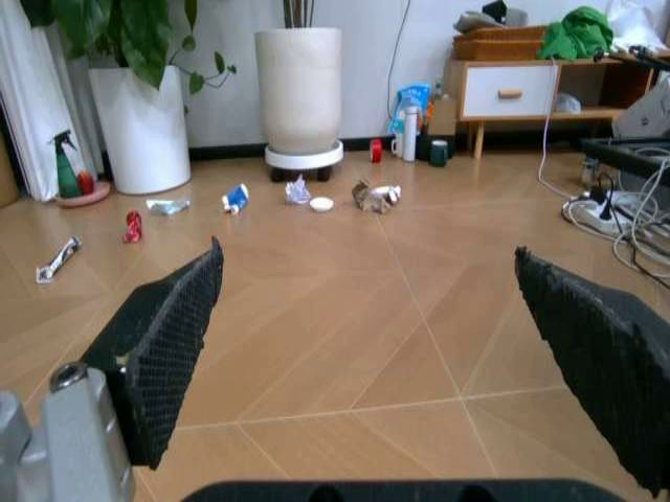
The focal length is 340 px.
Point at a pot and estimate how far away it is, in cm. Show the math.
Location: (299, 89)
Endpoints: (261, 91), (340, 91)
Size in the image = 340 - 261 = 79 px
Real size ≈ 36.8 cm
Depth = focal length · real size / size in the image = 340 · 36.8 / 79 = 158.4 cm
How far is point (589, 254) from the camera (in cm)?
100.9
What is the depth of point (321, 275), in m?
0.95
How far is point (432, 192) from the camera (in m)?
1.47
